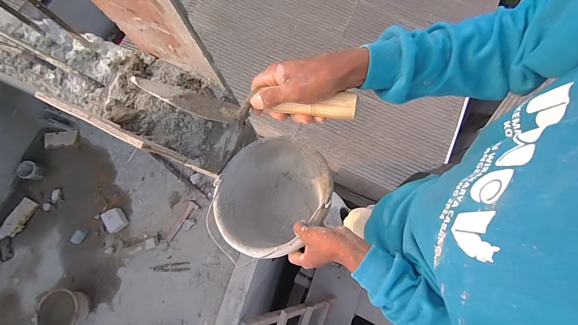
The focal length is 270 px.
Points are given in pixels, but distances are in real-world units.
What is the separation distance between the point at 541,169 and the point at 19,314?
2.318 m

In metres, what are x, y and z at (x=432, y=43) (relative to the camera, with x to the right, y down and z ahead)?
(0.158, -0.132, 0.296)

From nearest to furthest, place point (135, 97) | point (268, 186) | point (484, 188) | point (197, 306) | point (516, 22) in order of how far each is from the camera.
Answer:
point (484, 188) → point (516, 22) → point (135, 97) → point (268, 186) → point (197, 306)

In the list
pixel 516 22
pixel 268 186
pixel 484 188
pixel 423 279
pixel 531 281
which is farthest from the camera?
pixel 268 186

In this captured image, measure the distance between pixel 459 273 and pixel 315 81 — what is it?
9.12 inches

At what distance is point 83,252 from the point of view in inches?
62.73

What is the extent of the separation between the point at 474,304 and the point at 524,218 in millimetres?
84

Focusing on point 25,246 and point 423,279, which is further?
point 25,246

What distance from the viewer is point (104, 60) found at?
44.7 cm

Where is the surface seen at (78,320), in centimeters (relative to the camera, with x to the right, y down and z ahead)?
(-116.9, 87.6, 149.1)

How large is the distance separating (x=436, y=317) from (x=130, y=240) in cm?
170.5

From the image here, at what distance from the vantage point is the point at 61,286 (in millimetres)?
1524

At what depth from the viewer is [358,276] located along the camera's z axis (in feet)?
1.279

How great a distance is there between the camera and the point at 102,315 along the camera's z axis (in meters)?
1.517

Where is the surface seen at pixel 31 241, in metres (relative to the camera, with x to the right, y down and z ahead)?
(-1.546, 0.474, 1.595)

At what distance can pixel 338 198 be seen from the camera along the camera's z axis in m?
1.271

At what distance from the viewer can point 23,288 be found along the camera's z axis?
1545mm

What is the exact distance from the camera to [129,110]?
1.379 feet

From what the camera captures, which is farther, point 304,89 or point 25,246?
point 25,246

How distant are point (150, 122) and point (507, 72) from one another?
483 mm

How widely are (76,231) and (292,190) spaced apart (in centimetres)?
159.1

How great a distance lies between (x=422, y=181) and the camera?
53.2 centimetres

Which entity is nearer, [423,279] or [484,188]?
[484,188]
